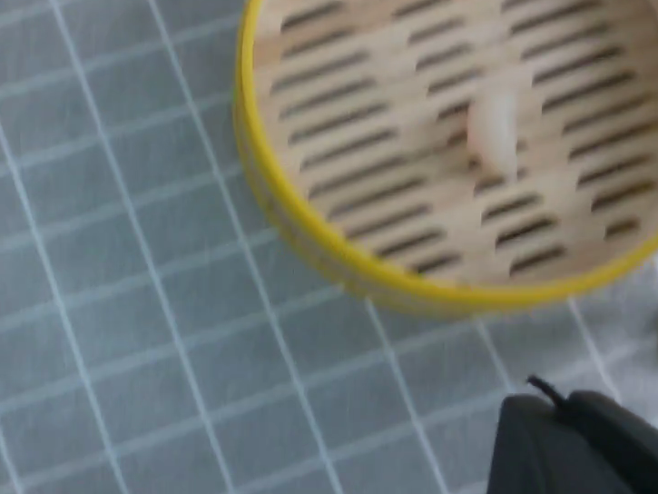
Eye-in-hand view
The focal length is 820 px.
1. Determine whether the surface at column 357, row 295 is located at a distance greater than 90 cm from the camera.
no
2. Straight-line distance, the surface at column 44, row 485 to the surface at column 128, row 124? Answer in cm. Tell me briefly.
Approximately 17.9 cm.
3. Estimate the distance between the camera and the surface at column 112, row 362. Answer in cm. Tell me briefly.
Looks like 38.6 cm.
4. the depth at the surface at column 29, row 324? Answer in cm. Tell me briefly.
Close to 38.2 cm.
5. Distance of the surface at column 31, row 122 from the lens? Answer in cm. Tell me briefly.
39.6 cm from the camera.
